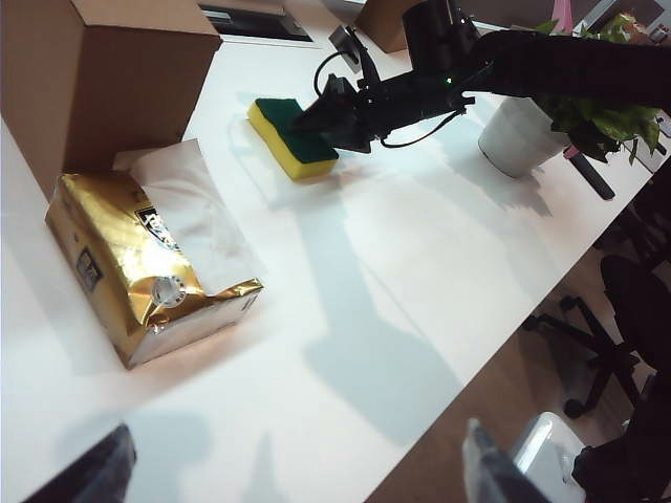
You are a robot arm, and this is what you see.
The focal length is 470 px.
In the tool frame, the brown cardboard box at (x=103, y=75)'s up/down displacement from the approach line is 3 cm up.
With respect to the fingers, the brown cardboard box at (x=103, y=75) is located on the left.
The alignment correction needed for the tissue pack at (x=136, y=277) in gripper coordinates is 13 cm left and 9 cm down.
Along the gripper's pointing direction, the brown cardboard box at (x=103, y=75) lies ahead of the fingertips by 25 cm.
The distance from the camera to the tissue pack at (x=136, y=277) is 32 cm.
